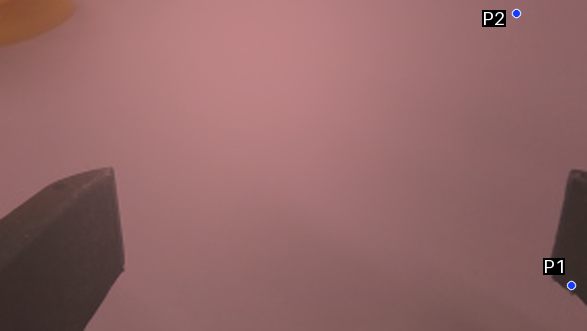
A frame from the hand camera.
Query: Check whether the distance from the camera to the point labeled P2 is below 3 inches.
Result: No.
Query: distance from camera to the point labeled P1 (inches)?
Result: Approx. 3.4 inches.
